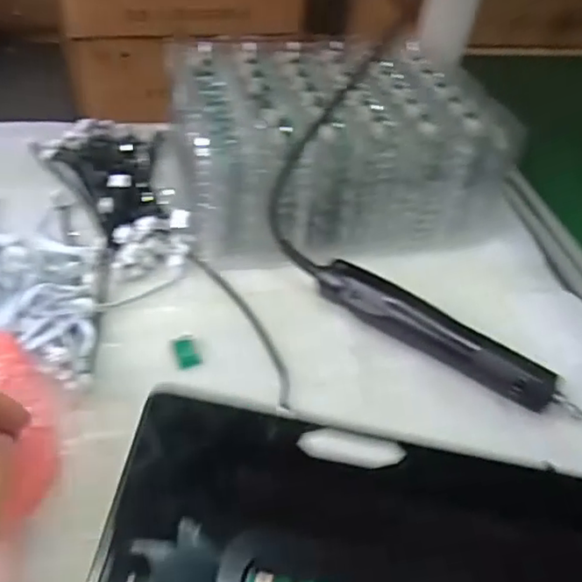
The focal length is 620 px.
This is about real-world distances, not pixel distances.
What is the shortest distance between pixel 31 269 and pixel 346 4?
1.19m

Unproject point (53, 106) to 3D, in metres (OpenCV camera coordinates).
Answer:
(-0.879, -0.684, 2.313)

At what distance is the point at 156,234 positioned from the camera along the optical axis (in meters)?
0.54

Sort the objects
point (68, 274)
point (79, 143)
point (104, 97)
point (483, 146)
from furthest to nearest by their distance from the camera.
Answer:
1. point (104, 97)
2. point (79, 143)
3. point (483, 146)
4. point (68, 274)

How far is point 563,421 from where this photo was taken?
1.495ft

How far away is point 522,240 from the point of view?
616 millimetres

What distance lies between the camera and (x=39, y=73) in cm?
226.8

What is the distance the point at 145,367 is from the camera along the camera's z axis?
0.45 metres

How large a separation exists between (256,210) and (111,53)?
109.7 centimetres

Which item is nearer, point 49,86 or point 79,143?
point 79,143

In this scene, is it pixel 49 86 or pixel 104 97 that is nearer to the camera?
pixel 104 97

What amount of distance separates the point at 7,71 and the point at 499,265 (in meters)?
2.16

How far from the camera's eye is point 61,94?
7.646ft

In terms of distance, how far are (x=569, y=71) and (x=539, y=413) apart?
4.002ft

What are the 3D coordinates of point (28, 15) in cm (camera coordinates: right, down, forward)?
(-92.0, -96.6, 218.6)

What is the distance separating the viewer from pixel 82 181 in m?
0.60

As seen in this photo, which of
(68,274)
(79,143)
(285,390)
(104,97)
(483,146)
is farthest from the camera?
(104,97)

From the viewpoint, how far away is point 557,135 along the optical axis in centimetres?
149.2

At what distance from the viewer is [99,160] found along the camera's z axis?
24.46 inches

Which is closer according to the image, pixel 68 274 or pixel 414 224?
pixel 68 274

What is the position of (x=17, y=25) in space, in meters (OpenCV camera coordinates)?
(-0.959, -0.928, 2.183)

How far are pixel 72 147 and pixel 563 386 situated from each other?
502 mm

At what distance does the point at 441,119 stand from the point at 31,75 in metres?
2.10
